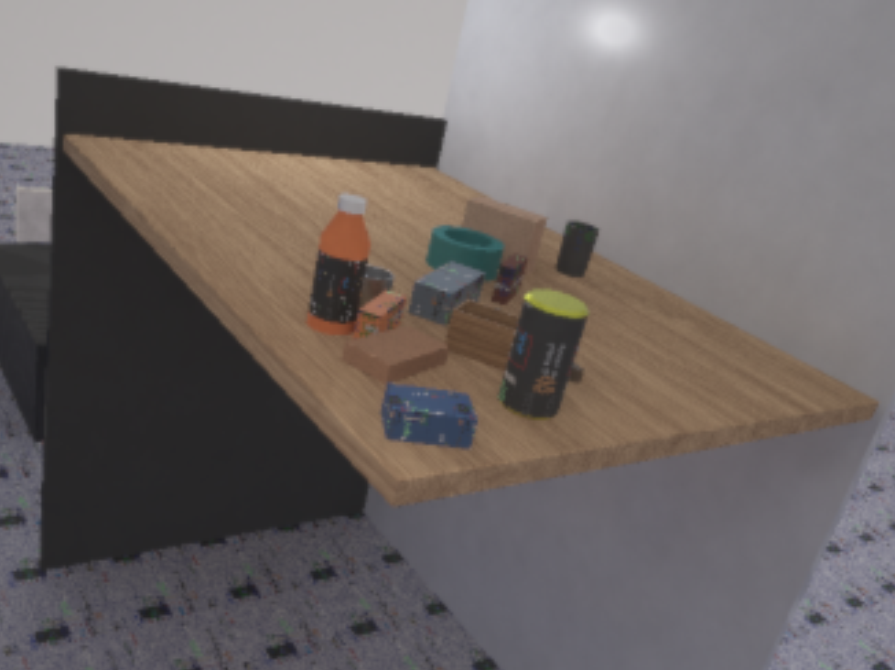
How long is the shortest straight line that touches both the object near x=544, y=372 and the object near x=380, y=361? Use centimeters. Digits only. 8
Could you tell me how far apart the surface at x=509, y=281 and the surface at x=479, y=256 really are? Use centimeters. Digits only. 9
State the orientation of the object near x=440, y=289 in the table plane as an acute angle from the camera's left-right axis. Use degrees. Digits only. 69
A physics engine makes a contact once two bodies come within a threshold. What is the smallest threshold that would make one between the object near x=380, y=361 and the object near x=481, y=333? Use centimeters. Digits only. 3
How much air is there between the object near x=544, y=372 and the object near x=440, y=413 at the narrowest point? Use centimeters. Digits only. 7
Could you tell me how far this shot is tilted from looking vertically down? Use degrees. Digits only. 69
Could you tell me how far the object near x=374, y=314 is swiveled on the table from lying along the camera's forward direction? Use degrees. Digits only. 12
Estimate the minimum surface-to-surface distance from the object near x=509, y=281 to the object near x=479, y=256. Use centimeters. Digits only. 3
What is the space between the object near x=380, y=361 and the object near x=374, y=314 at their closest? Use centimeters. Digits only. 1
